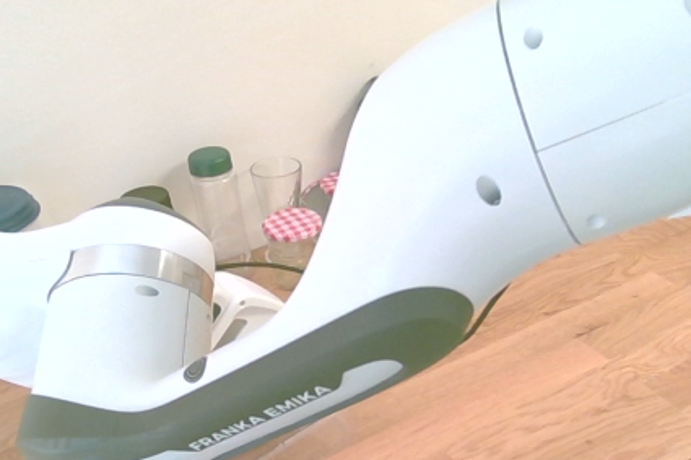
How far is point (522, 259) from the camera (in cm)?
26.3
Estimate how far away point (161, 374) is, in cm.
34.3
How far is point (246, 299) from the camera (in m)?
0.523
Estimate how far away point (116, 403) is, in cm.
32.3
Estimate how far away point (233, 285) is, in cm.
52.3
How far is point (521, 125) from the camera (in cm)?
23.8
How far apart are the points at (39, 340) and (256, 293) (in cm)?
17.8
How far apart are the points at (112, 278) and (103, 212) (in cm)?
4.9
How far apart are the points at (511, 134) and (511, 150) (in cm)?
0.6
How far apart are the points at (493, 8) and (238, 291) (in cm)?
31.6
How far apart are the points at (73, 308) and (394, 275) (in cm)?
19.4
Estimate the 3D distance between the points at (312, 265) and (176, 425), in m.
0.101
